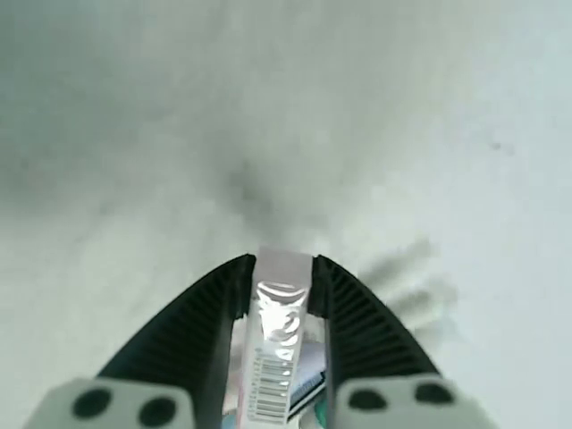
the surface at [316, 64]/the stationery at [279, 340] farther from lens - The surface at [316, 64].
camera range to the surface at [176, 393] - 3.0 in.
the surface at [417, 78] distance to camera - 7.6 in.
